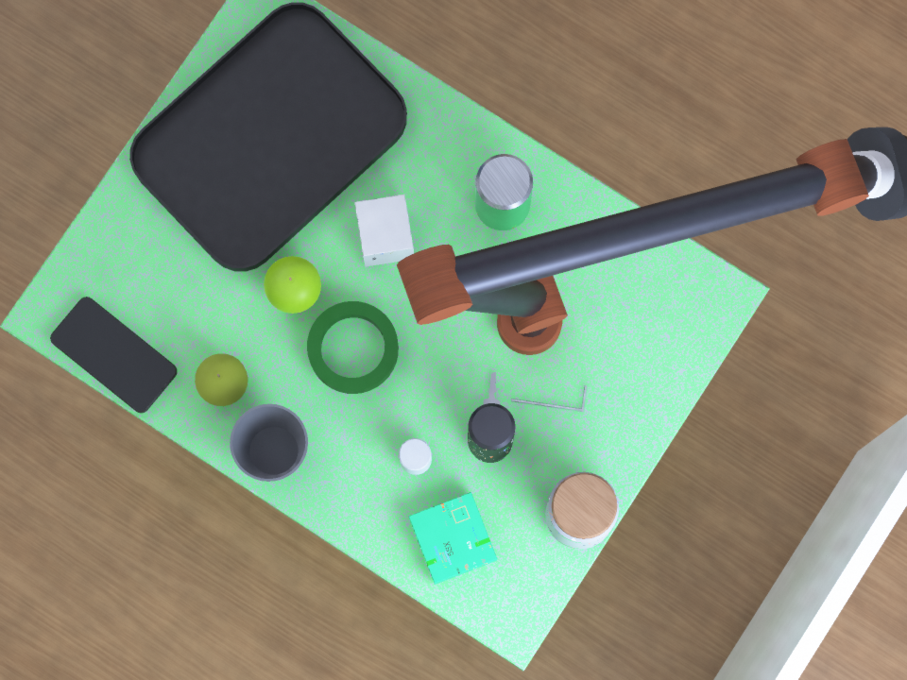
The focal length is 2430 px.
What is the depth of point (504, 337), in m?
2.850
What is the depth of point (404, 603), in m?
3.451
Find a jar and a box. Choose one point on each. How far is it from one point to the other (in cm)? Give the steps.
Jar: at (582, 510), depth: about 272.8 cm
Box: at (453, 538), depth: about 281.5 cm
Difference in the image plane: about 15.0 cm
Depth difference = 281.5 - 272.8 = 8.7 cm
Distance = sqrt(difference in the image plane^2 + depth difference^2) = sqrt(15.0^2 + 8.7^2) = 17.3 cm
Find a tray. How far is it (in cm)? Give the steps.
Position in the image: (268, 136)
Edge pixels: (176, 220), (359, 52)
Apparent size = sqrt((359 - 176)^2 + (220 - 52)^2) = 248 px
Actual size: about 30.0 cm
Distance from the camera = focal length * actual size / apparent size = 2430 * 30.0 / 248 = 294.0 cm
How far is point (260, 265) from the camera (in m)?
2.898
